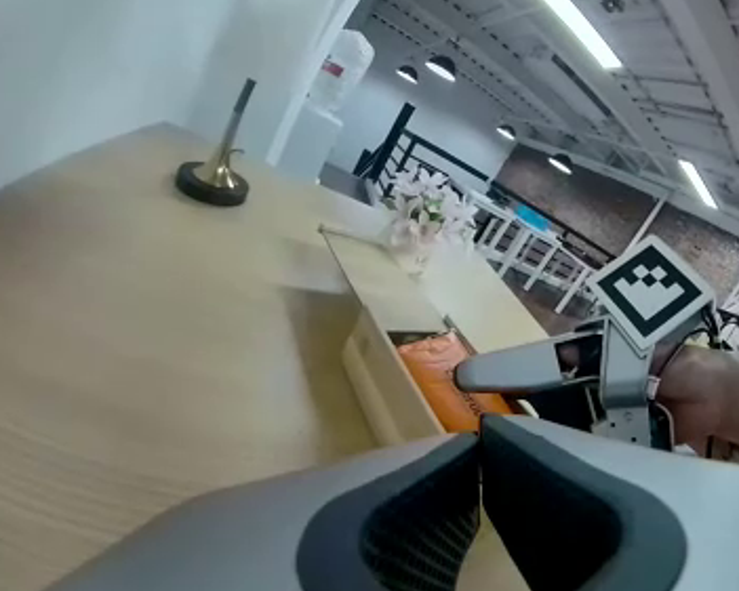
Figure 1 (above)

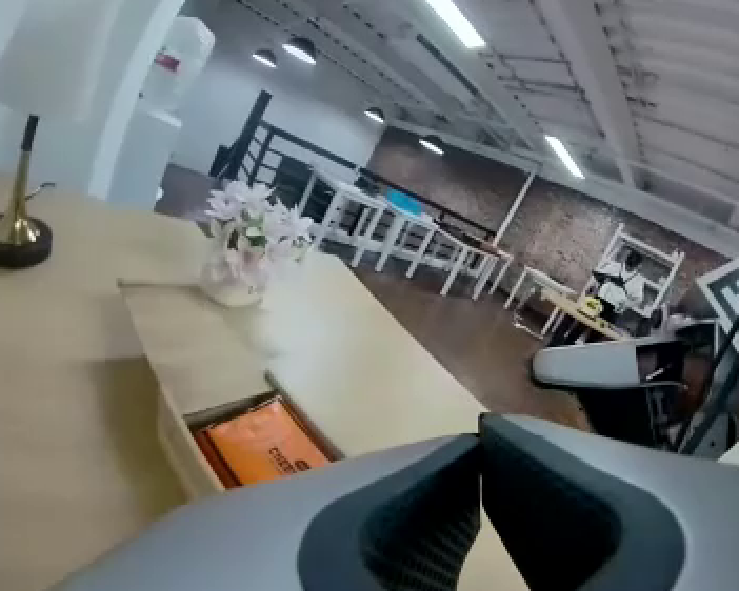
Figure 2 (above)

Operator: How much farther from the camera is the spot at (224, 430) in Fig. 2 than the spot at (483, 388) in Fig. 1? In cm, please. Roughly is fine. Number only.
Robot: 6
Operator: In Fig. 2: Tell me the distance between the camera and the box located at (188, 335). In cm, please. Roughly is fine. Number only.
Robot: 36
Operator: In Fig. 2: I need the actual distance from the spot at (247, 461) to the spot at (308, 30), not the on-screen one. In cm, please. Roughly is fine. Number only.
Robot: 593
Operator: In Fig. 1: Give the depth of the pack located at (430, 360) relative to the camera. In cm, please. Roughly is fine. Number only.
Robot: 30
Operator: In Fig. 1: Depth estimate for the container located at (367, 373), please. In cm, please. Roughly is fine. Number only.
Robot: 32
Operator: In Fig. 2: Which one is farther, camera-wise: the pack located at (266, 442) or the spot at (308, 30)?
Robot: spot at (308, 30)
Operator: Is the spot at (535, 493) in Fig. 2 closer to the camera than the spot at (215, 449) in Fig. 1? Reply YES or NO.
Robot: YES
